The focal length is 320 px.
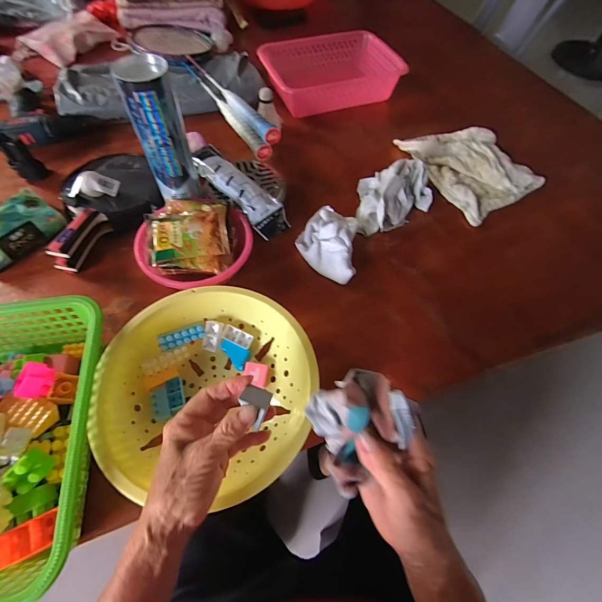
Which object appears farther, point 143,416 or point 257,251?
point 257,251

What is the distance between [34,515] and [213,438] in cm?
23.3

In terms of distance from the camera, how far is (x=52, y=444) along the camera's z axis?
1.192 ft

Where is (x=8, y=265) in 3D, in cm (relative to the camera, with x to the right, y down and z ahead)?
(-45.9, -5.6, 50.5)

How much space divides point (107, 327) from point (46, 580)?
0.943ft

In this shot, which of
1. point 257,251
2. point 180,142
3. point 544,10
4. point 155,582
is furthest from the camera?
point 544,10

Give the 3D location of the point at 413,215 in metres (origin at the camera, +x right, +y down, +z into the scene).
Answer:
(0.210, -0.159, 0.599)

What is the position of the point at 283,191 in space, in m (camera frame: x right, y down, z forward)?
(-0.031, -0.197, 0.579)

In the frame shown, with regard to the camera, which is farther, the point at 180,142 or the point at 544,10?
the point at 544,10

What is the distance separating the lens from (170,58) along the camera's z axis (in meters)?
0.78

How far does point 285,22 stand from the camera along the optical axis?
3.238 ft

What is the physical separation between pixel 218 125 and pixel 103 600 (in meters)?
0.80

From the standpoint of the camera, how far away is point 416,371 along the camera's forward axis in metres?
0.45

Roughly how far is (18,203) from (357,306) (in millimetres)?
553

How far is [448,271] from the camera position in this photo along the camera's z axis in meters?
0.53

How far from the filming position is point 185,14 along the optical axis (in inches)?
34.21

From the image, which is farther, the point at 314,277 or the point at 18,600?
the point at 314,277

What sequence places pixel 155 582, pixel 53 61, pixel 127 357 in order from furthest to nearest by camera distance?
pixel 53 61
pixel 127 357
pixel 155 582

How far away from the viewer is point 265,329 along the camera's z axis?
0.45 meters

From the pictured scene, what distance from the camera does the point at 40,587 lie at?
0.27 metres

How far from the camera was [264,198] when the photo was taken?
20.80 inches

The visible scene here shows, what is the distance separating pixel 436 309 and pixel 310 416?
31.2cm

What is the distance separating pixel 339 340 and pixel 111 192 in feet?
1.44
